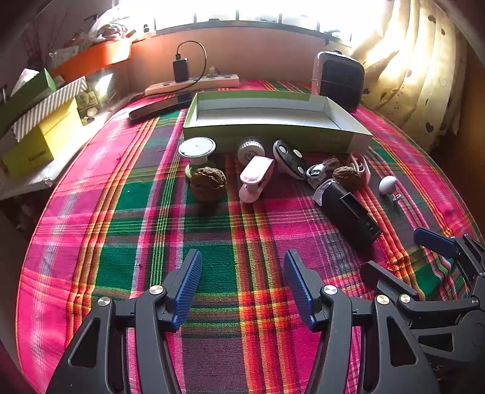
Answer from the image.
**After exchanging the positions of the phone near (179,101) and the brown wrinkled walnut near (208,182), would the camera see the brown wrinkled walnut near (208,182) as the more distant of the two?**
yes

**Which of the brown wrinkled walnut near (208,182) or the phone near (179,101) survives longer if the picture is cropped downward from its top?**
the brown wrinkled walnut

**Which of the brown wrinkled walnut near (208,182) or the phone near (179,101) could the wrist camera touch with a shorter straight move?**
the brown wrinkled walnut

